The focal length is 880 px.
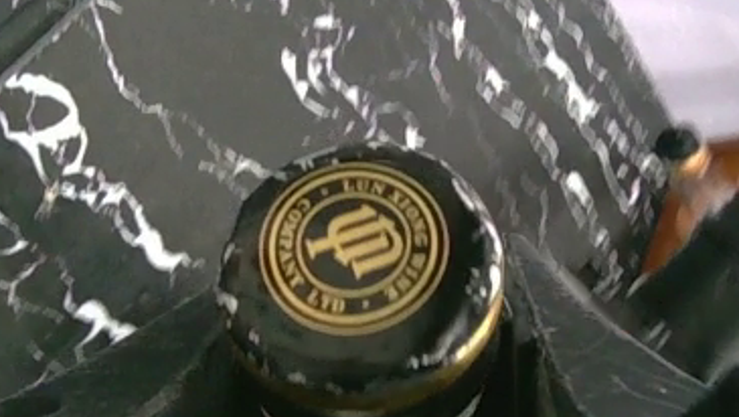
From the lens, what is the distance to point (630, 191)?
607 mm

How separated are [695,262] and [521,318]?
0.180 meters

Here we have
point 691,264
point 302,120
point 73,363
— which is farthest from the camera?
point 302,120

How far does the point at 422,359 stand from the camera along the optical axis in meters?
0.084

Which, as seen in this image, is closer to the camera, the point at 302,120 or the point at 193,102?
the point at 193,102

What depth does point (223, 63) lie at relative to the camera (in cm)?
36.3

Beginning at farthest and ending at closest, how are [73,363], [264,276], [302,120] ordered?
[302,120], [73,363], [264,276]

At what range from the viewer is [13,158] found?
298mm

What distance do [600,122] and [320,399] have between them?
532 millimetres

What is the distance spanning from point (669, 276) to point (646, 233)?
365mm

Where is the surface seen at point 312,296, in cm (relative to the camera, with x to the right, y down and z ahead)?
(-0.5, 0.8, 8.6)

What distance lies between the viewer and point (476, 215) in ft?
0.297

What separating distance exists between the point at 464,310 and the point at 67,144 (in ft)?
0.836

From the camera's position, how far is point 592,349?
9.1 centimetres

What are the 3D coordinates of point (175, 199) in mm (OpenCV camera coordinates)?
(-73, -4, 341)

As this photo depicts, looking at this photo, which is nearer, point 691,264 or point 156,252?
point 691,264

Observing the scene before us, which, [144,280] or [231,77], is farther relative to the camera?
[231,77]

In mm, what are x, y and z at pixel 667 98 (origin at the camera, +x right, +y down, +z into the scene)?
(238, -88, 679)

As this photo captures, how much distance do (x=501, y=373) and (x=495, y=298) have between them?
0.024m

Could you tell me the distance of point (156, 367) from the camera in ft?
0.285

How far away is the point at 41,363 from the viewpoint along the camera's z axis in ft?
0.978

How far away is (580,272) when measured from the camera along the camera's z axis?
0.542m

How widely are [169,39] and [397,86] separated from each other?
0.132 metres
